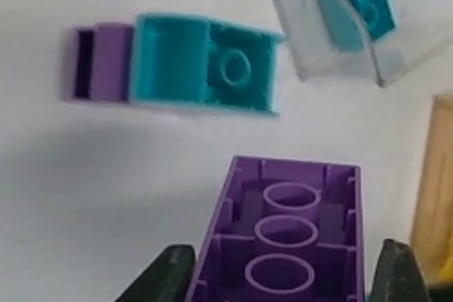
Were this image turned on its side clockwise, would the purple lego at (278,279) be shown above or below the teal lego at (199,62)? below
Cropping away the lower part of the picture bit by bit, which of the teal lego at (199,62) or the purple lego at (278,279) is the last to remain? the teal lego
If this image were rotated a full 360 degrees, on which side of the teal lego at (199,62) would the purple lego at (278,279) be, left or right? right
A shout from the camera bounces off each object. Which of the purple lego at (278,279) or the teal lego at (199,62) sends its echo back quicker? the purple lego
